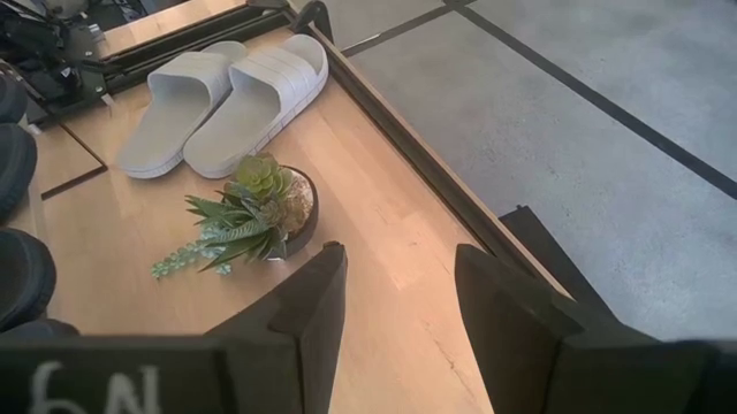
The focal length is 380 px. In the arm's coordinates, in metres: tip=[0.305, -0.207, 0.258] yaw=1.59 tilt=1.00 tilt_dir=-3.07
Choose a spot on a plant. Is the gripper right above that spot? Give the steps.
Plant: at (259, 213)
Where the gripper would land: (405, 408)
Gap right in the picture ≈ -0.118 m
Gap up in the picture ≈ 0.138 m
Picture right, in the arm's axes = (cos(yaw), sin(yaw)) = (cos(1.59), sin(1.59)) = (-0.019, 1.000)
Picture up, in the arm's axes = (-sin(yaw), cos(yaw)) = (-1.000, -0.019)
Move = gap right * picture right + gap up * picture up = -0.118 * (-0.019, 1.000) + 0.138 * (-1.000, -0.019) = (-0.136, -0.121) m
New position = tip + move = (0.305, -0.207) + (-0.136, -0.121) = (0.169, -0.328) m
Distance to move = sqrt((-0.136)^2 + (-0.121)^2) = 0.182 m
Lined up (within 0.02 m)? 0.182 >= 0.02, so no
